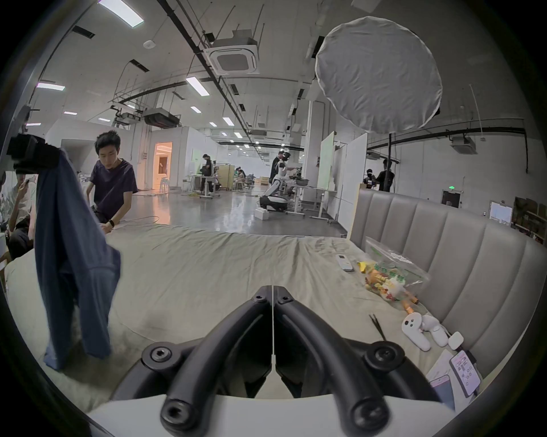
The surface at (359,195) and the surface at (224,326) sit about 41.0 inches from each other.
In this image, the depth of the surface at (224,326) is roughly 2.4 inches.
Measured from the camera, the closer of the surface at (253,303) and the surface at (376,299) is the surface at (253,303).
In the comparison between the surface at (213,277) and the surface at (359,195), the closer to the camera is the surface at (213,277).
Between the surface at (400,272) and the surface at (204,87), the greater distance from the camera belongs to the surface at (204,87).
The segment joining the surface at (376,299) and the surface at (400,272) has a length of 5.5 inches.
